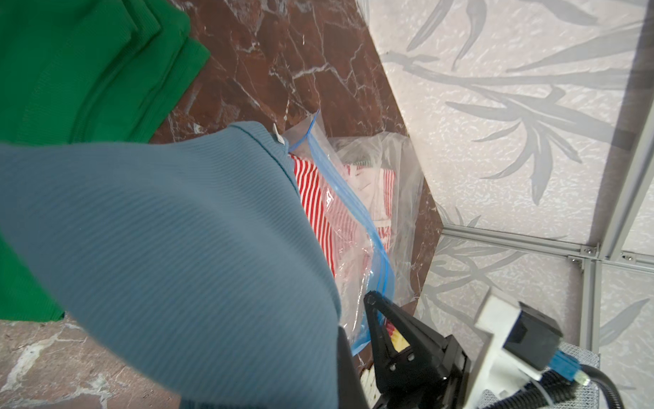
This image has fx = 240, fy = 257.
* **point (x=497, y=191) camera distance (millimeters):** 656
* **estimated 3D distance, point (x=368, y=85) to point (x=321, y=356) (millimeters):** 484
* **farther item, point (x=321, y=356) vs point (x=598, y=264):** point (x=598, y=264)
